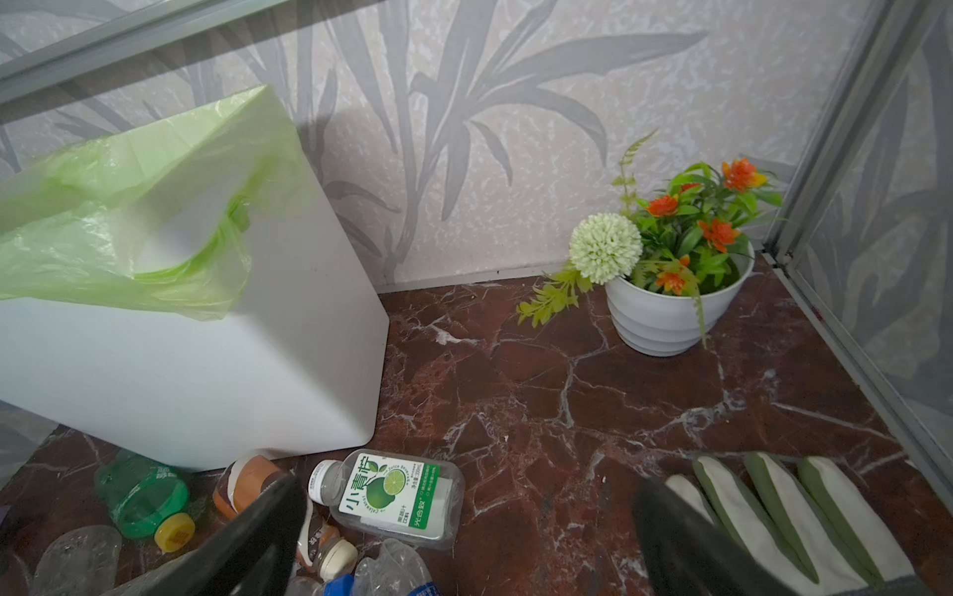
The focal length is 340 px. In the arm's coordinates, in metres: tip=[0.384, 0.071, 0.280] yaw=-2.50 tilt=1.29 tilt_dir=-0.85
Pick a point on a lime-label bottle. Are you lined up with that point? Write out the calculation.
Lime-label bottle: at (392, 494)
Going straight down, the gripper lands: below the picture
Offset right in the picture ≈ -0.125 m
Offset up in the picture ≈ 0.081 m
Picture right, in the arm's axes = (cos(yaw), sin(yaw)) = (cos(-2.50), sin(-2.50)) = (-0.801, -0.598)
Picture up, in the arm's axes = (-sin(yaw), cos(yaw)) = (0.598, -0.801)
Move = offset right × picture right + offset up × picture up = -0.125 × (-0.801, -0.598) + 0.081 × (0.598, -0.801) = (0.149, 0.010) m
Target = tip + move = (0.384, 0.071) + (0.149, 0.010) = (0.533, 0.081) m
Distance to move = √(0.149² + 0.010²) = 0.149 m
Lined up (within 0.02 m)? 0.149 ≥ 0.02, so no
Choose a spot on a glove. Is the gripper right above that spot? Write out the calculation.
Glove: at (789, 511)
Going straight down, the gripper lands: below the picture
Offset right in the picture ≈ 0.207 m
Offset up in the picture ≈ 0.049 m
Picture right, in the arm's axes = (cos(yaw), sin(yaw)) = (cos(-2.50), sin(-2.50)) = (-0.801, -0.598)
Picture up, in the arm's axes = (-sin(yaw), cos(yaw)) = (0.598, -0.801)
Move = offset right × picture right + offset up × picture up = 0.207 × (-0.801, -0.598) + 0.049 × (0.598, -0.801) = (-0.137, -0.163) m
Target = tip + move = (0.384, 0.071) + (-0.137, -0.163) = (0.247, -0.092) m
Distance to move = √((-0.137)² + (-0.163)²) = 0.213 m
Lined up (within 0.02 m)? 0.213 ≥ 0.02, so no
